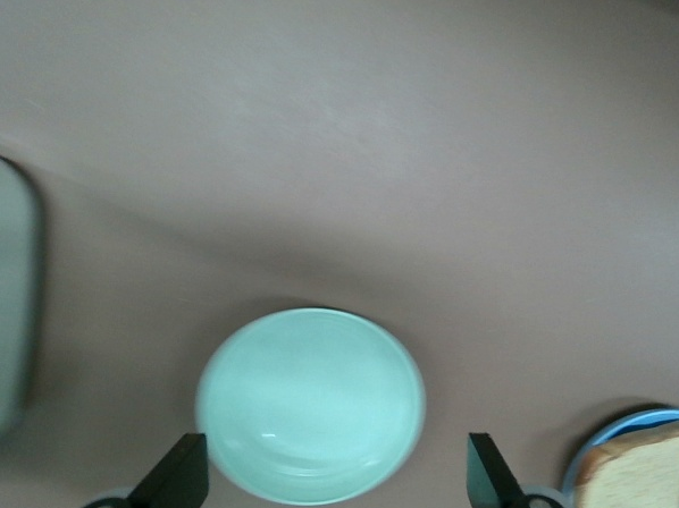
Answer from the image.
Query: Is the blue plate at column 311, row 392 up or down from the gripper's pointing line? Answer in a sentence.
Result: For pointing at the blue plate at column 311, row 392, the required vertical shift in the tool frame is down.
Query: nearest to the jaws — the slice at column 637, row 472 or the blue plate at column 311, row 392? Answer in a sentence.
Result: Comparing the slice at column 637, row 472 with the blue plate at column 311, row 392, the fingertips are nearer to the blue plate.
